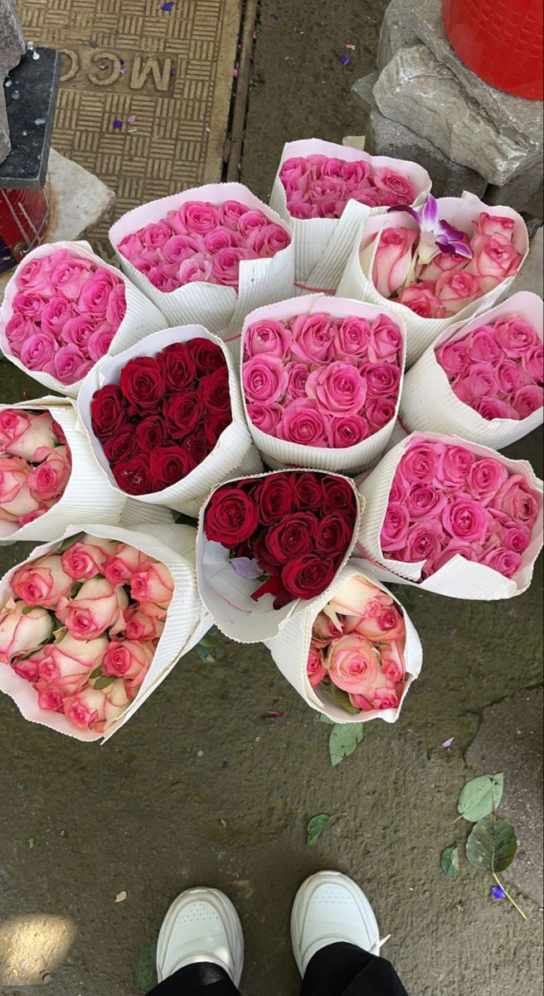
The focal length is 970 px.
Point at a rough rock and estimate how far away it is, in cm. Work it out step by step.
Location: (422, 153)
Edges: (368, 124), (483, 193)
Size in the image = √((483 − 368)² + (193 − 124)²) = 134 px
Actual size ≈ 16.9 cm
Distance = focal length × actual size ÷ size in the image = 970 × 16.9 ÷ 134 = 122.3 cm
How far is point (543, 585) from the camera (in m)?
1.443
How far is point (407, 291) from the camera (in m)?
1.039
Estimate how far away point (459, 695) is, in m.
1.412
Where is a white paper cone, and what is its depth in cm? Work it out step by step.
Location: (415, 323)
Edges: (348, 297), (522, 217)
Size in the image = √((522 − 348)² + (297 − 217)²) = 192 px
Actual size ≈ 20.5 cm
Distance = focal length × actual size ÷ size in the image = 970 × 20.5 ÷ 192 = 103.6 cm
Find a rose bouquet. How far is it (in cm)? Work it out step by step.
Location: (435, 263)
Edges: (338, 293), (525, 235)
Size in the image = √((525 − 338)² + (293 − 235)²) = 196 px
Actual size ≈ 21.0 cm
Distance = focal length × actual size ÷ size in the image = 970 × 21.0 ÷ 196 = 103.9 cm
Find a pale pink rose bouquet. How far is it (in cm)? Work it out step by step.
Location: (321, 380)
Edges: (323, 297), (323, 468)
Size in the image = 468 − 297 = 171 px
Actual size ≈ 17.5 cm
Distance = focal length × actual size ÷ size in the image = 970 × 17.5 ÷ 171 = 99.3 cm
